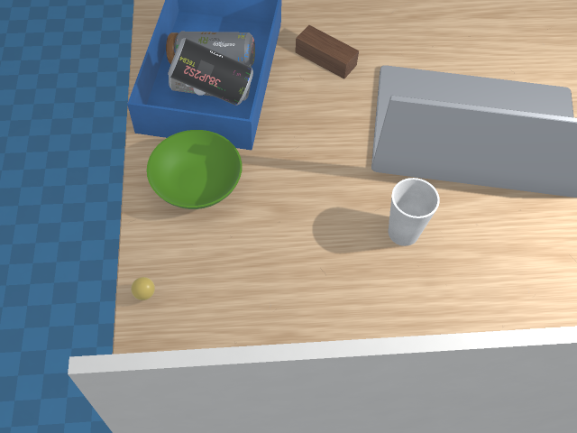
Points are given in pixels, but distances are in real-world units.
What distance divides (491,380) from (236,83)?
57.5cm

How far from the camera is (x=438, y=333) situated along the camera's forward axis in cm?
98.1

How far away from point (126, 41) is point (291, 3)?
0.918m

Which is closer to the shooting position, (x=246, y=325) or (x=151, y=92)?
(x=246, y=325)

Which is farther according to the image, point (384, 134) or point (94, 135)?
point (94, 135)

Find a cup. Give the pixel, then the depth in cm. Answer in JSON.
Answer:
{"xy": [412, 203], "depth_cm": 103.9}

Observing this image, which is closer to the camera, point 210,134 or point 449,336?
point 449,336

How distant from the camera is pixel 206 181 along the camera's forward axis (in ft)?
3.607

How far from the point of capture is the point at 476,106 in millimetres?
919

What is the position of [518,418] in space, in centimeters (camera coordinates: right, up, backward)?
(36.7, -32.1, -108.7)

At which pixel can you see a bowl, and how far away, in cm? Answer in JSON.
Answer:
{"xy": [194, 169], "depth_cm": 111.2}

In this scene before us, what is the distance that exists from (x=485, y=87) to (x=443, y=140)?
271mm

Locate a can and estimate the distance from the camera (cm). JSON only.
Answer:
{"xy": [210, 71], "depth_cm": 105.8}

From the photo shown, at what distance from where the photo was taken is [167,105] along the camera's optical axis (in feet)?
3.869

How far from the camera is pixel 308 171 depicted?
1121 mm

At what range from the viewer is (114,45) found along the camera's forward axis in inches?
81.69

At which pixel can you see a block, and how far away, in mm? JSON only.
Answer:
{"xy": [326, 51], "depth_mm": 1209}

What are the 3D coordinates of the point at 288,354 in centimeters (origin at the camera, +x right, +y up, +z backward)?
(-0.1, -15.7, -77.4)

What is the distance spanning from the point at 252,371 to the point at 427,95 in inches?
24.90

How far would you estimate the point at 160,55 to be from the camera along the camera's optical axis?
4.010 ft

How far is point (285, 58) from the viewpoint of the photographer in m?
1.250
